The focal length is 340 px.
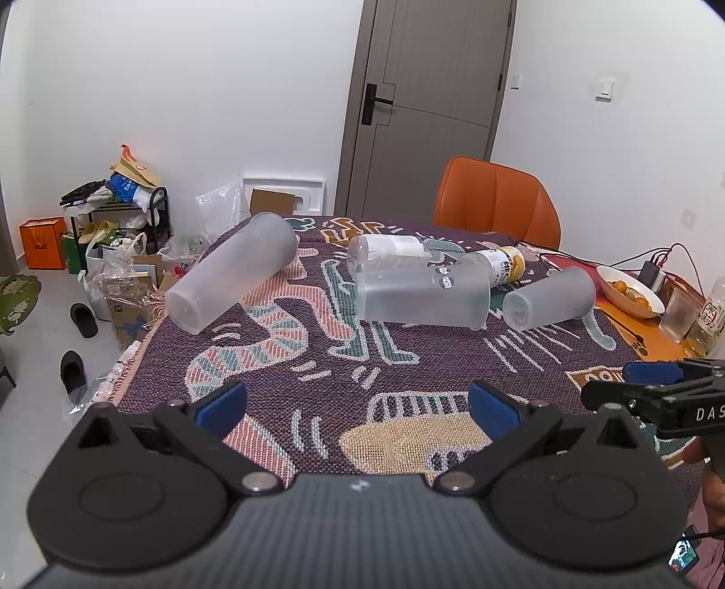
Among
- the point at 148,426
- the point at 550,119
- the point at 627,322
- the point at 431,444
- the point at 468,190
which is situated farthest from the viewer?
the point at 550,119

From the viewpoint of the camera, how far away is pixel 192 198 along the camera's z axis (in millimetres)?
1711

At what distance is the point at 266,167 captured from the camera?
1.703 metres

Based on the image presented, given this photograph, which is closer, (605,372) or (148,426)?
(148,426)

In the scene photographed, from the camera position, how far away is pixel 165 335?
0.328 meters

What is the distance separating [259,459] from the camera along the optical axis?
8.90 inches

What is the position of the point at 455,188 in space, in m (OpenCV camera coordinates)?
(0.278, -0.327, 0.907)

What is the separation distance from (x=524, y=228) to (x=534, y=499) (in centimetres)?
112.1

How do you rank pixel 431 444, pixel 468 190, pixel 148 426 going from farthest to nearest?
pixel 468 190 → pixel 431 444 → pixel 148 426

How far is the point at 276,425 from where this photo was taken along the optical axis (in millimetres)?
257

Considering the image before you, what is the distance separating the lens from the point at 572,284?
16.94 inches

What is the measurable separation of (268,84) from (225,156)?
45.5 cm

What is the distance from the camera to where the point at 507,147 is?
161.7 cm

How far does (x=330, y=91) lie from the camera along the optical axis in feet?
4.990

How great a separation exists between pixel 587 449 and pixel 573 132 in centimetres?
155.5

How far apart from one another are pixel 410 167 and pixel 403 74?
1.795 feet

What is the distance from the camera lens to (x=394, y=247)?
1.482ft

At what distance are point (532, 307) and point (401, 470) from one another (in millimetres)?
284

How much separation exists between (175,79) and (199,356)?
180.8 cm

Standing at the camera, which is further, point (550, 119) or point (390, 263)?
point (550, 119)

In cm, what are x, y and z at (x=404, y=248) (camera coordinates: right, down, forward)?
(6.3, -7.3, 45.5)

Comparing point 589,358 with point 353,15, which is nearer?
point 589,358

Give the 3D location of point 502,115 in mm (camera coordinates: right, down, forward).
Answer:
(838, -1088, 1616)
